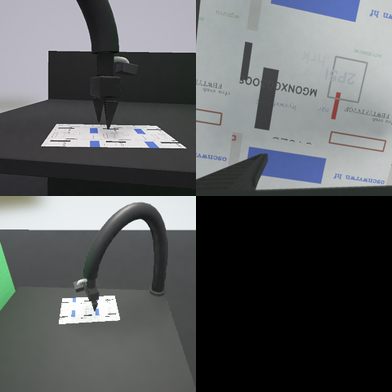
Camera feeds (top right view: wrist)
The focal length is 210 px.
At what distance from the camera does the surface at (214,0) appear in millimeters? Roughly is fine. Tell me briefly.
Around 143 mm.

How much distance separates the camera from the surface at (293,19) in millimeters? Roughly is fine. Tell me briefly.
Somewhere near 142 mm.

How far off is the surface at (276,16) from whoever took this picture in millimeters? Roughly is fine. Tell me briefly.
Roughly 142 mm from the viewpoint.

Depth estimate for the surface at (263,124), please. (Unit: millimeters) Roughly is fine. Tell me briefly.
Around 155 mm.

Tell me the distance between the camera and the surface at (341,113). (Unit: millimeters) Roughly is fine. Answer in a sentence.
I'd estimate 151 mm.

